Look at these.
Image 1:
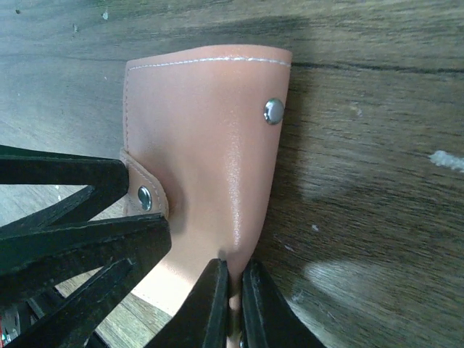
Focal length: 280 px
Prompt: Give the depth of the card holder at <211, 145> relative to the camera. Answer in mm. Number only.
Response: 83

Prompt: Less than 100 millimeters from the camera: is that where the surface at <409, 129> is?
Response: Yes

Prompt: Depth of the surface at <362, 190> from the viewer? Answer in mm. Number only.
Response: 77

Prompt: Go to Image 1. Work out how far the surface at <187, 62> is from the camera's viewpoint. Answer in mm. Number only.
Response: 84

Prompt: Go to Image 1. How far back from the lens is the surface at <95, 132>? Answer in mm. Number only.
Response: 163

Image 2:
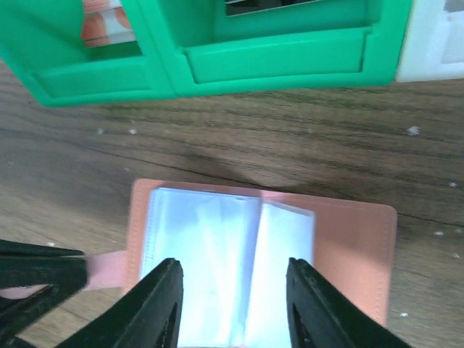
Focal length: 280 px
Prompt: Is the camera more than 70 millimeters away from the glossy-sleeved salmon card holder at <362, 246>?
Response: Yes

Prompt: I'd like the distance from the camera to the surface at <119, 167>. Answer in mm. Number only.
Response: 227

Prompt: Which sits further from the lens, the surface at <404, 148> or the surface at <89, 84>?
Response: surface at <89, 84>

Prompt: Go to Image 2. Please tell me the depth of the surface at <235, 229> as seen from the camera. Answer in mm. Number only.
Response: 173

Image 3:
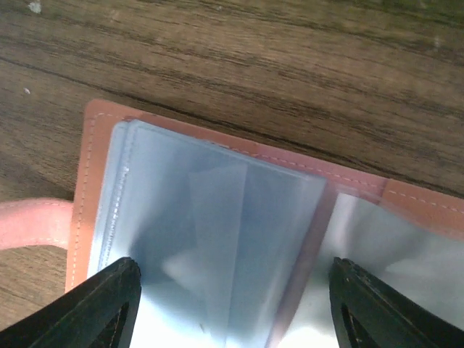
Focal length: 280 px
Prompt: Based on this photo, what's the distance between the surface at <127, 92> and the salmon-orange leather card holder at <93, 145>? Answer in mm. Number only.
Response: 23

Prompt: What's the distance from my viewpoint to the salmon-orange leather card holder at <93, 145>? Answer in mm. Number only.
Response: 102

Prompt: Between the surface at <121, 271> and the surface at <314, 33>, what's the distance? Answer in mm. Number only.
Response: 93

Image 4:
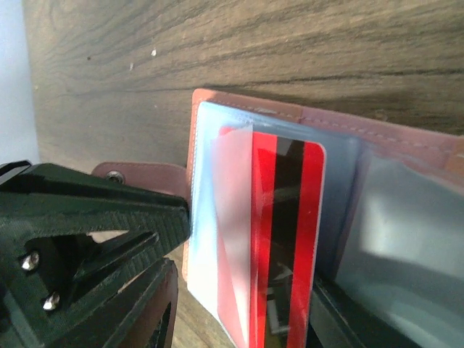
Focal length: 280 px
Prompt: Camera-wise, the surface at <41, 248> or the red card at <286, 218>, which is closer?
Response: red card at <286, 218>

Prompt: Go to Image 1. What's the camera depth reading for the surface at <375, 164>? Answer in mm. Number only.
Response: 75

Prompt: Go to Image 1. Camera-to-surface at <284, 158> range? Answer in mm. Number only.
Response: 91

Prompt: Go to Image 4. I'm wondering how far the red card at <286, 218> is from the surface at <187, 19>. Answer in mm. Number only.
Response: 109

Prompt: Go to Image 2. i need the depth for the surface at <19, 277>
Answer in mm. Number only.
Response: 122

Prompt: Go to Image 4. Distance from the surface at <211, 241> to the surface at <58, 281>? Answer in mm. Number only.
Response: 67

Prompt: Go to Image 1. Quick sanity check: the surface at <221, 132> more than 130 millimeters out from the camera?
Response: No

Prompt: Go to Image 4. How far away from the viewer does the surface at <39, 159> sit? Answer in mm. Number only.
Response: 592

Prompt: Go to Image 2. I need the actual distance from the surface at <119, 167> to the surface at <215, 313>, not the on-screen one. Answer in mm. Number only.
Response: 133

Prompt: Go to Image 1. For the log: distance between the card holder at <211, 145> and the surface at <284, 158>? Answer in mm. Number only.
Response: 25

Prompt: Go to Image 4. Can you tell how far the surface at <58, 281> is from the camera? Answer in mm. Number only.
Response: 119

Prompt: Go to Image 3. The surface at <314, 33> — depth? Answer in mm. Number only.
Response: 88

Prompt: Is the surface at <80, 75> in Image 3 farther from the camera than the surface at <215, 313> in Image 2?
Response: No

